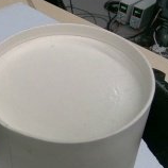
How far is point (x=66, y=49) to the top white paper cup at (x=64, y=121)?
roughly 4.0 cm
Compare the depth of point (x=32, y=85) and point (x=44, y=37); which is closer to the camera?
point (x=32, y=85)
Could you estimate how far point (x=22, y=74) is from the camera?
roughly 9.0 cm
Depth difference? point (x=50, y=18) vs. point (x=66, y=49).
roughly 40.0 cm
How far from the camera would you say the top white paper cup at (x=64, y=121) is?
roughly 7.6 cm
